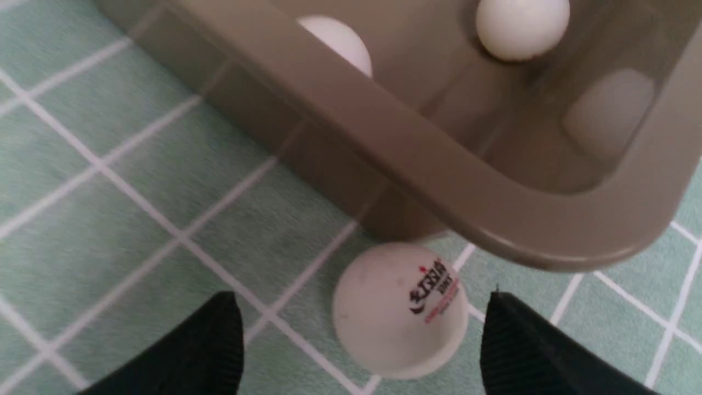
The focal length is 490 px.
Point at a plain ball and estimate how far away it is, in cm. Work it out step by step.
Pixel: (522, 25)
Edges: (477, 30), (565, 30)
Size in pixels = 565 − 477 = 88 px
True size ≈ 3.8 cm
Distance = focal length × true size ÷ size in pixels = 490 × 3.8 ÷ 88 = 21.2 cm
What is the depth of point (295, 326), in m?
0.17
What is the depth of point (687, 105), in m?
0.12
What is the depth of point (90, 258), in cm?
16.3
